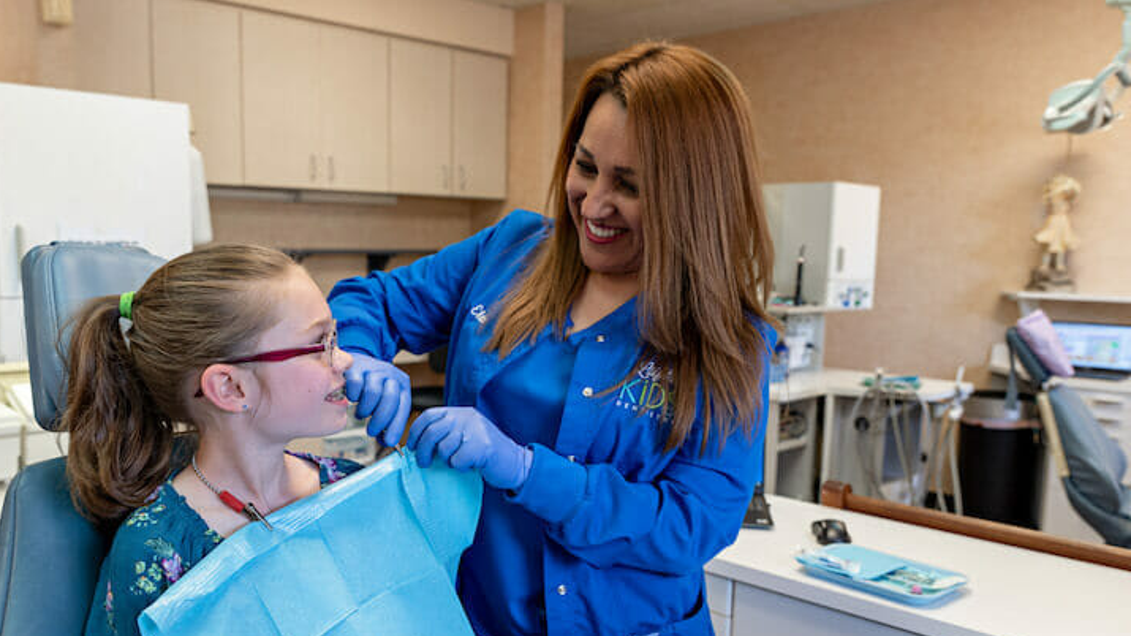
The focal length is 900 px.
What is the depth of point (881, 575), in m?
1.668
